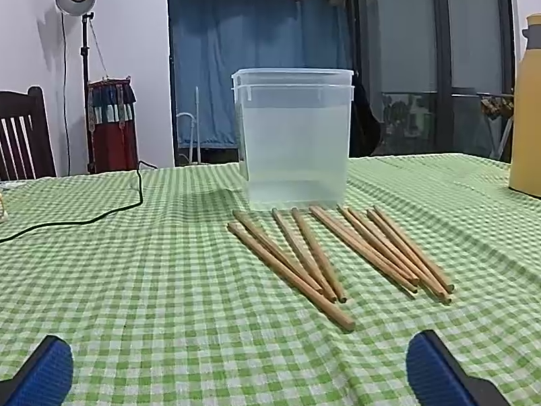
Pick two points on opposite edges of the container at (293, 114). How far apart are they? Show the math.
True span ≈ 14.3 cm
Edges: (236, 137), (349, 135)
Span in pixels = √((349 − 236)² + (137 − 135)²) = 113 px
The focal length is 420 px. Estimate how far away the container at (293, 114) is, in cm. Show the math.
Distance from the camera = focal length × true span ÷ span in pixels = 420 × 14.3 ÷ 113 = 53.2 cm
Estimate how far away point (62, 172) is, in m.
1.852
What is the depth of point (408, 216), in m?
0.473
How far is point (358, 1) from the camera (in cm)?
213.3
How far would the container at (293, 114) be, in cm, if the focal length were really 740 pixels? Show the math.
Distance from the camera = focal length × true span ÷ span in pixels = 740 × 14.3 ÷ 113 = 93.6 cm
